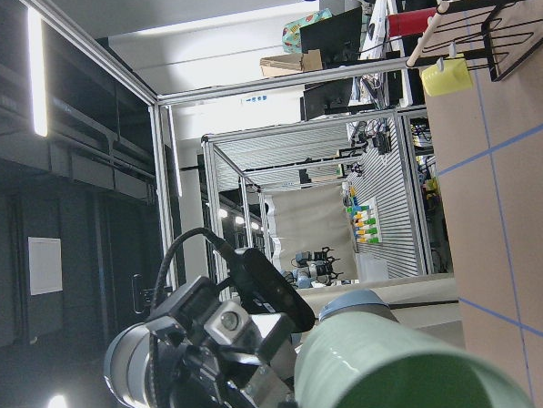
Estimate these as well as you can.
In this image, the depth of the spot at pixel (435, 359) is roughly 21.0 centimeters.
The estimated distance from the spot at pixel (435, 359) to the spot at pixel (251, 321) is 12.3 centimeters.
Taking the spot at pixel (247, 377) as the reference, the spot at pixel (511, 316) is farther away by 65.0 centimeters.
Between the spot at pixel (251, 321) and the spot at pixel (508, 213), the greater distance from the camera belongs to the spot at pixel (508, 213).
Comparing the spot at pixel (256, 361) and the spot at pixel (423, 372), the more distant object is the spot at pixel (256, 361).
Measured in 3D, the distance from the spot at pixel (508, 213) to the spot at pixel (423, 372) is 81.4 centimeters.
